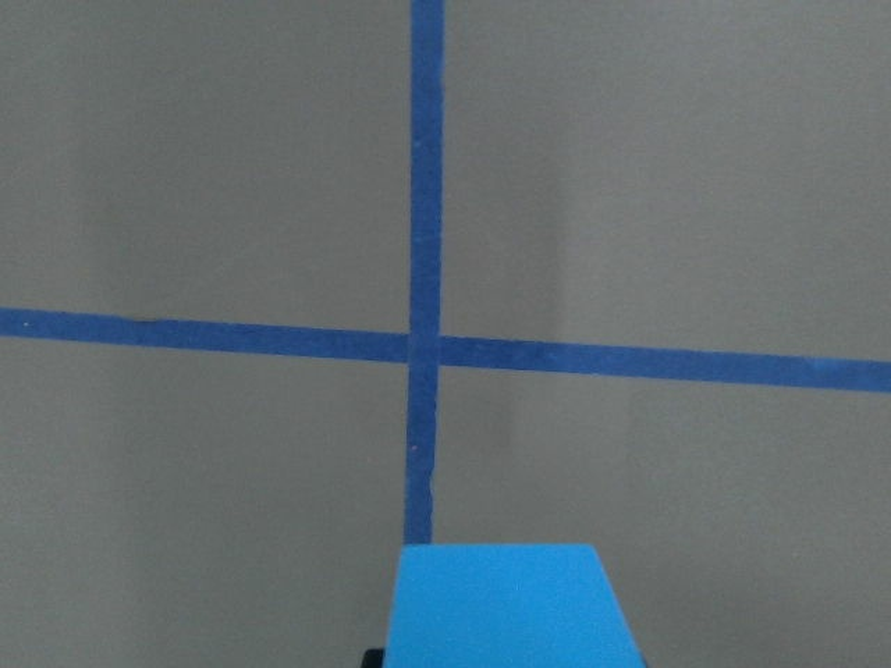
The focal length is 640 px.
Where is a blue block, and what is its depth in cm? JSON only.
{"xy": [475, 606], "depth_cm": 13.0}
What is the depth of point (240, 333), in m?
0.215
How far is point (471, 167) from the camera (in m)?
0.199
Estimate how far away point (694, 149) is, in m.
0.193
